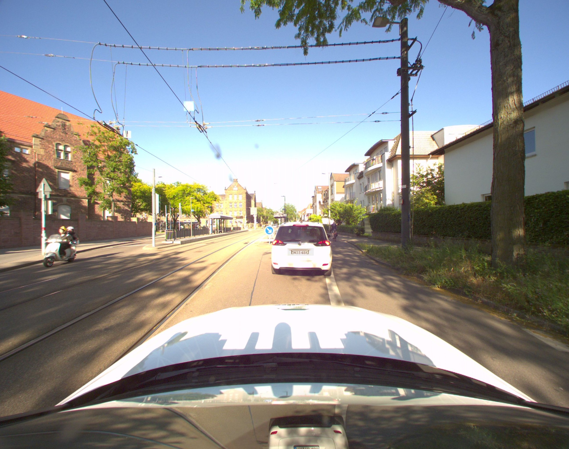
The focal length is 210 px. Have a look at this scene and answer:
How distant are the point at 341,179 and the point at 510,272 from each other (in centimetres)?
4780

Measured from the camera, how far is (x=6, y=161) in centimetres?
1674

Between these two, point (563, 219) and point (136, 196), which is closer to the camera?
point (563, 219)

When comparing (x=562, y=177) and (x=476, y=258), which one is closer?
(x=476, y=258)

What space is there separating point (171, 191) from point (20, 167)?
89.8ft

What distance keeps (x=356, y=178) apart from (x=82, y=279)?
112 feet

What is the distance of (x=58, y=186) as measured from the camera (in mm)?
30212

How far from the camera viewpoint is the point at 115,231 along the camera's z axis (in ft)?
82.4

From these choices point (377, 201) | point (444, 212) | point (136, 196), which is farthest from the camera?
point (136, 196)

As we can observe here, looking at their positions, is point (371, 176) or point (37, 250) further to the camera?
point (371, 176)

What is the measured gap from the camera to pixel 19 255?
36.4 feet

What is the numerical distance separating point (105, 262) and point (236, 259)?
5797mm

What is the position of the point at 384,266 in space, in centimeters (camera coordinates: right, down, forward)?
(348, 157, 775)

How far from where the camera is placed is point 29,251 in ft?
42.4

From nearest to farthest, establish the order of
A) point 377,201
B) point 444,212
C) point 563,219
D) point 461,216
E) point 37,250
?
point 563,219 < point 461,216 < point 444,212 < point 37,250 < point 377,201

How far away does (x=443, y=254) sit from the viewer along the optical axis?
5.81 metres

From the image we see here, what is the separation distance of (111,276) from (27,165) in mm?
37032

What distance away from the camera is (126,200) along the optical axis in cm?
3797

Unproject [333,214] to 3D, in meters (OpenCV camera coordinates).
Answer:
(7.34, -1.48, 34.76)

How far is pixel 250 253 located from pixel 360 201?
89.1 ft

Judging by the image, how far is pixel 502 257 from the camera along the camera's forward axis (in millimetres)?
4599

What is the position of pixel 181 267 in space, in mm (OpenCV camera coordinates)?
(-4066, 1653, 8092)

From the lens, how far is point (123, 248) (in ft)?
48.5
